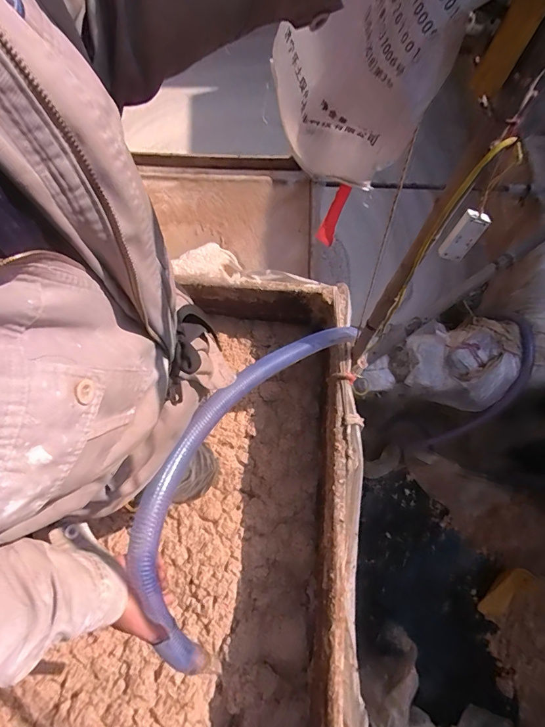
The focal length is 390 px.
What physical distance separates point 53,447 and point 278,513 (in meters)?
1.113

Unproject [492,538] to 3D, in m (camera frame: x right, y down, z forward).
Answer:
(1.164, 0.927, 2.057)

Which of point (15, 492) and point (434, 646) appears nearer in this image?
point (15, 492)

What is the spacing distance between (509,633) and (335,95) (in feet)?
8.381

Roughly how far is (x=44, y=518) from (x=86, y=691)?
1.067m

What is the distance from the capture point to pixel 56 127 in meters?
0.198

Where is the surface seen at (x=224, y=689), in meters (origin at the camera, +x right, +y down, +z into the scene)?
(-0.138, 0.929, 1.108)

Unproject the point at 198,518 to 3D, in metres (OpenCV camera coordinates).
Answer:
(-0.230, 0.482, 1.210)

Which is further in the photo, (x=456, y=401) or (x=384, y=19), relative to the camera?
(x=456, y=401)

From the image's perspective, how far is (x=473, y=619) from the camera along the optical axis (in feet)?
6.746

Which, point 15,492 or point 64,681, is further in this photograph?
point 64,681

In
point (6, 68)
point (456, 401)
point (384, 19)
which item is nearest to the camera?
point (6, 68)

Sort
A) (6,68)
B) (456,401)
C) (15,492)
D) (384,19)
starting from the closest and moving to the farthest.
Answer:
(6,68) < (15,492) < (384,19) < (456,401)

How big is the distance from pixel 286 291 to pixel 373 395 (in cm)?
69.7

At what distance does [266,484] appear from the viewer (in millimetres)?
1269

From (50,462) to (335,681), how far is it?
99.9 cm

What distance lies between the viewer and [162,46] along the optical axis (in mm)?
341

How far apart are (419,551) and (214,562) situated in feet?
4.692

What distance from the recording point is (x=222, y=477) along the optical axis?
1.266 metres

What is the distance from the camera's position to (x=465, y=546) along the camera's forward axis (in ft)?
6.895

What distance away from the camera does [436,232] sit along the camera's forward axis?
654 mm

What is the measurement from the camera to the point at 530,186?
191.6 cm

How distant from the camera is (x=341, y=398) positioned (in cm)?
111.1
